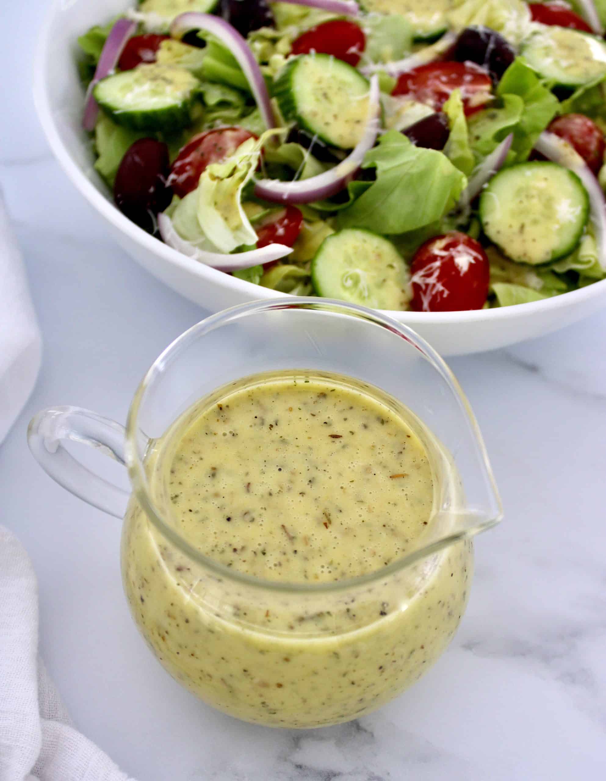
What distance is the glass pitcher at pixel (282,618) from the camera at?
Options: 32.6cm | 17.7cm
32.6cm
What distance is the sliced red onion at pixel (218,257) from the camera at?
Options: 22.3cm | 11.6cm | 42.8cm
42.8cm
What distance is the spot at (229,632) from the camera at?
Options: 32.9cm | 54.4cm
32.9cm
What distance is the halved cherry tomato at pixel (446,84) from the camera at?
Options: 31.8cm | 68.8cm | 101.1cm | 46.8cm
46.8cm
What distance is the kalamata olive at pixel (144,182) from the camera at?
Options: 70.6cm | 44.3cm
44.3cm
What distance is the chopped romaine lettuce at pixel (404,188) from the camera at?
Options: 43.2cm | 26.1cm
43.2cm
